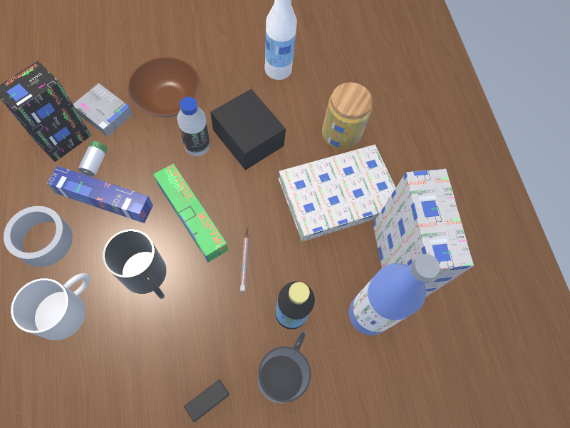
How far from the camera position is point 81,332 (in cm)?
79.2

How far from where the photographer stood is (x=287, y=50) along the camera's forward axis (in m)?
0.942

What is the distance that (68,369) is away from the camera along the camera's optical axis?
768 mm

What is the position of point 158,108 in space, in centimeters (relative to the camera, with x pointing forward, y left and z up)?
(96.9, 26.3, 22.0)

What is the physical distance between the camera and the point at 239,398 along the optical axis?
767mm

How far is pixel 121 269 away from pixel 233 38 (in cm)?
57.4

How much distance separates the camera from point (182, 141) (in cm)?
94.7

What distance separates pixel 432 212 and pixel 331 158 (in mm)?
288

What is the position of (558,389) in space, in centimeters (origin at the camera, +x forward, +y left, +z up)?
(80.3, -47.2, -30.2)

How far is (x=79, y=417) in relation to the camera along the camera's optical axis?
2.434 ft

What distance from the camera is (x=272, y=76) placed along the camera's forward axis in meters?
1.016

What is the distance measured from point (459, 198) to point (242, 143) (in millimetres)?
446

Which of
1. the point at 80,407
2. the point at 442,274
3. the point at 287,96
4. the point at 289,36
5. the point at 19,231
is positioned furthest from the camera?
the point at 287,96

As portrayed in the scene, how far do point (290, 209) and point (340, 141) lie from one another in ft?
0.558

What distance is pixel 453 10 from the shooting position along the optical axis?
197.3 centimetres

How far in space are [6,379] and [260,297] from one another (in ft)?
1.415

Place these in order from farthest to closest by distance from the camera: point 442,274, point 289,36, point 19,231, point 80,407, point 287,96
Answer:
point 287,96 > point 289,36 > point 19,231 > point 80,407 > point 442,274

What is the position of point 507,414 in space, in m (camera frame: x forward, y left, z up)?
(0.782, -0.374, -0.336)

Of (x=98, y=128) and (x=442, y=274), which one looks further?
(x=98, y=128)

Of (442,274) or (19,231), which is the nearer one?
(442,274)

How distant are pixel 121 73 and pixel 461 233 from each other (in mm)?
765

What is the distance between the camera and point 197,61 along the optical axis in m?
1.027

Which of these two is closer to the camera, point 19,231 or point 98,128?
point 19,231
